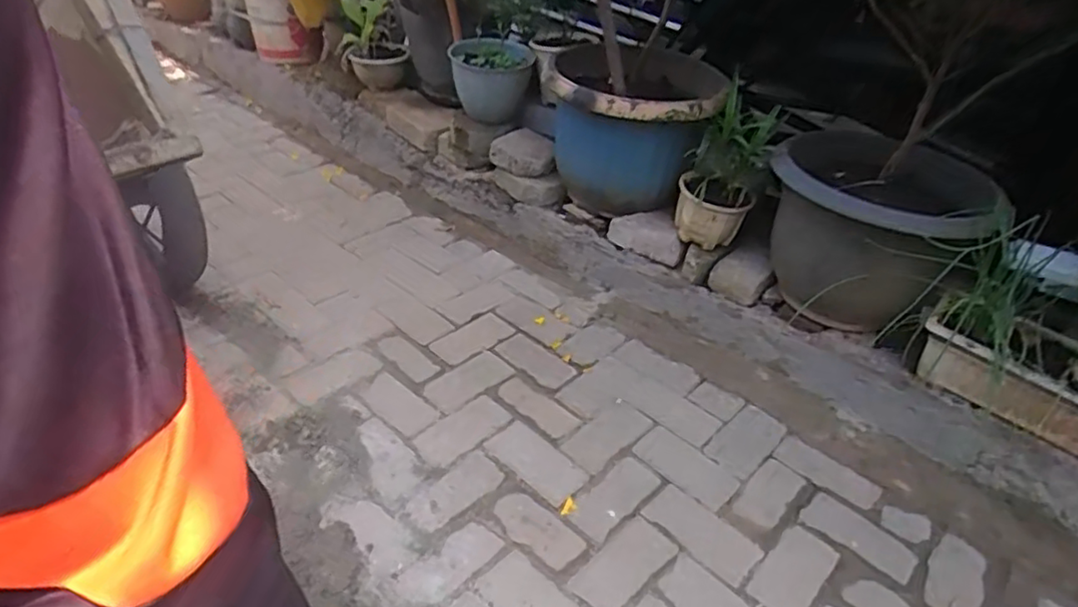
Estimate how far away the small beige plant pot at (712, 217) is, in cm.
157.4
